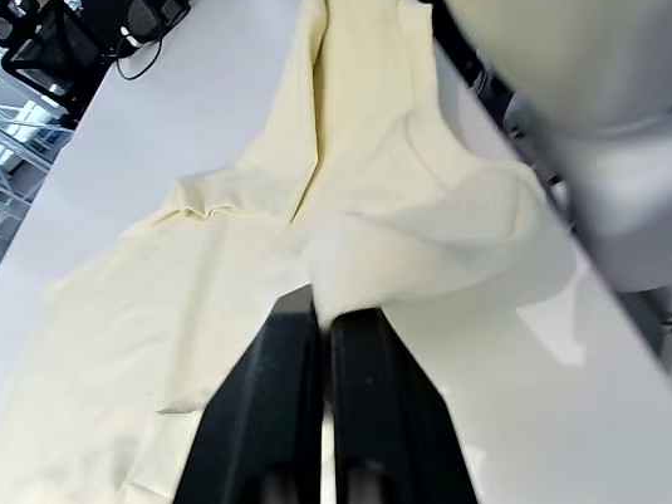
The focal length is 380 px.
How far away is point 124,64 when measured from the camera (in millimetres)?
977

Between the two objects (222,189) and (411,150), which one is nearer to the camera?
(411,150)

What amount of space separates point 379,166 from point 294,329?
178mm

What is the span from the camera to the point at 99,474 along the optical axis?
0.733ft

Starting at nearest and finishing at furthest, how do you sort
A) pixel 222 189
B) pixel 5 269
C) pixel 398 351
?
pixel 398 351 → pixel 222 189 → pixel 5 269

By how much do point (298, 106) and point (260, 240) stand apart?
114mm

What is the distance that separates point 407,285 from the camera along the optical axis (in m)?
0.087

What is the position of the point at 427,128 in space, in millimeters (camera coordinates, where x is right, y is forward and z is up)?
(52, 218, 69)

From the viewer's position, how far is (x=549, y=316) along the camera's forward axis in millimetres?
124

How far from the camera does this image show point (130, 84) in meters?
0.853

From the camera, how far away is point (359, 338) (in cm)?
6.7

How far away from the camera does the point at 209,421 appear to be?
6.0cm

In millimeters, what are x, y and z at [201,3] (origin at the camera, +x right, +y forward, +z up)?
(-296, 914, 548)

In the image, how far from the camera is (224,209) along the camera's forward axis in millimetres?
309

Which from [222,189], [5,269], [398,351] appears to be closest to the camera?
[398,351]

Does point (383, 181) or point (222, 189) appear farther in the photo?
point (222, 189)

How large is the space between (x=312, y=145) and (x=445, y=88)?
0.095m

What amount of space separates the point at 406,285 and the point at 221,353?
0.550 feet

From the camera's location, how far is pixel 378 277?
78 millimetres

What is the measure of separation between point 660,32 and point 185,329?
26.1 cm

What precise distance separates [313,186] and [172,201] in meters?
0.152

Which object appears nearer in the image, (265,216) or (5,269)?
(265,216)

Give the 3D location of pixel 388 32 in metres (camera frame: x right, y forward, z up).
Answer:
(0.037, 0.274, 0.149)
